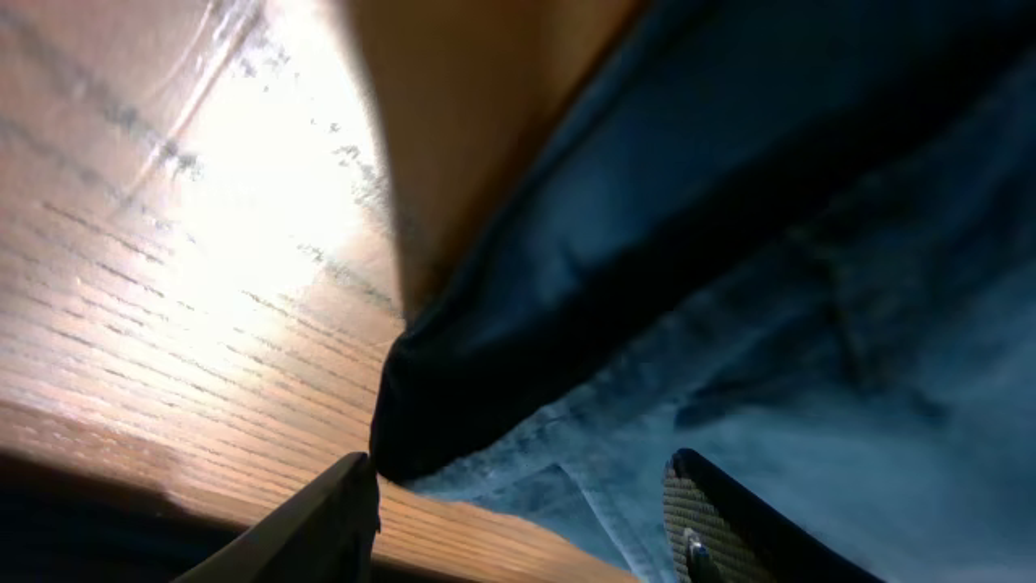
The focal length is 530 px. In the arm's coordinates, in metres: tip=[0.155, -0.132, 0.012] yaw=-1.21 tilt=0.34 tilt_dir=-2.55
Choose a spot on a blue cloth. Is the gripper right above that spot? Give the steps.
Blue cloth: at (768, 217)
Spot straight below the gripper: (511, 409)
Error right in the picture ≈ 0.046 m
Error up in the picture ≈ 0.036 m
Picture right, in the arm's axes = (cos(yaw), sin(yaw)) = (cos(-1.21), sin(-1.21)) = (0.353, -0.936)
Picture up, in the arm's axes = (-sin(yaw), cos(yaw)) = (0.936, 0.353)
Move = error right × picture right + error up × picture up = 0.046 × (0.353, -0.936) + 0.036 × (0.936, 0.353) = (0.050, -0.030) m
Target = tip + move = (0.155, -0.132) + (0.050, -0.030) = (0.205, -0.162) m
Distance to move = √(0.050² + (-0.030)²) = 0.058 m
Lined up (within 0.02 m)? 0.058 ≥ 0.02, so no
